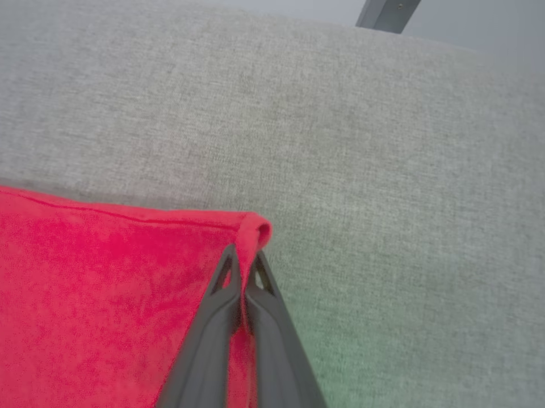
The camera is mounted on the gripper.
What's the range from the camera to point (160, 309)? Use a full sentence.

The camera sees point (160, 309) at a depth of 0.113 m.

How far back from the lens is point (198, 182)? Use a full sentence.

By my estimate, point (198, 182) is 0.136 m from the camera.

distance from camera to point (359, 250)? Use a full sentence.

Relative to the camera, point (359, 250) sits at a depth of 0.140 m.

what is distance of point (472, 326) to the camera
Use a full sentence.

In this image, the depth of point (472, 326) is roughly 0.139 m.

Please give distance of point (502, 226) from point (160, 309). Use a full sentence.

The distance separating point (502, 226) and point (160, 309) is roughly 0.174 m.

